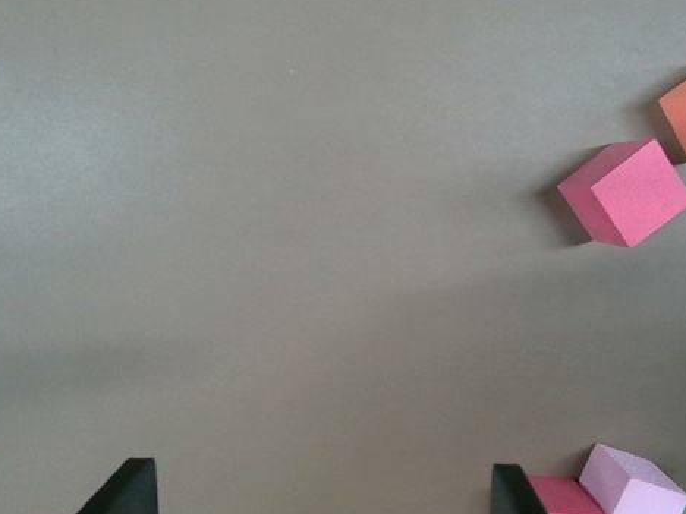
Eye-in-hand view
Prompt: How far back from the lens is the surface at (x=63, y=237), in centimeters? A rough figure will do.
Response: 46cm

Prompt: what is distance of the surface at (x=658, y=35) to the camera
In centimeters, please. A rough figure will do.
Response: 46cm

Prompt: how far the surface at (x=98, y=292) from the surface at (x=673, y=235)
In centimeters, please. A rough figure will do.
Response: 49cm

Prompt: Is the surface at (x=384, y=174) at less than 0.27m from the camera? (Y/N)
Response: N

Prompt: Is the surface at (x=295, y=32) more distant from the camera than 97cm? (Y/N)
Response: N

